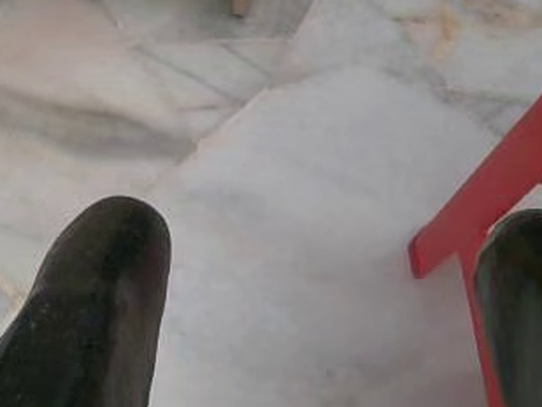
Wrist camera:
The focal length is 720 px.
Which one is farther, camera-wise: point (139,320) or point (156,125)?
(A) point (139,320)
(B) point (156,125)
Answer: (B) point (156,125)
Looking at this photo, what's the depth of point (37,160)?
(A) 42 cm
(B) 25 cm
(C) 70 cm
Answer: (C) 70 cm
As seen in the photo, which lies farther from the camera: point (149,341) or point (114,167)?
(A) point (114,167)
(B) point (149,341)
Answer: (A) point (114,167)
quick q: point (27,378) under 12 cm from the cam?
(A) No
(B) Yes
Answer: (B) Yes
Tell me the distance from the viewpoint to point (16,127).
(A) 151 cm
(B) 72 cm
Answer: (B) 72 cm
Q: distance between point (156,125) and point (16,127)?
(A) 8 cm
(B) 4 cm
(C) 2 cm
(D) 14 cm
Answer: (D) 14 cm
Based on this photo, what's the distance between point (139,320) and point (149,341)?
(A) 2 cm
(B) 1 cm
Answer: (B) 1 cm
